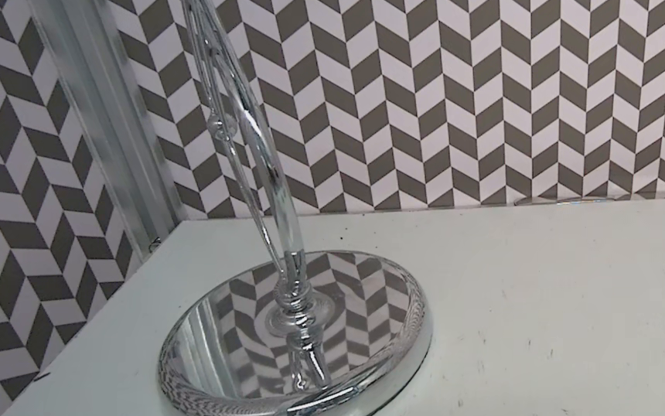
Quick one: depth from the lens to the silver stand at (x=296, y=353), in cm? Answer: 31.2
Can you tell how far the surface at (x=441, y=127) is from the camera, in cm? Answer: 46.0
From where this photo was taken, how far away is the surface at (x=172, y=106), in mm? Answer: 499
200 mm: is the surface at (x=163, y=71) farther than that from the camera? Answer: Yes.
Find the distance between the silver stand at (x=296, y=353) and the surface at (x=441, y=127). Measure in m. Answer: 0.234
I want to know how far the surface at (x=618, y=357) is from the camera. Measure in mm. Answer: 263
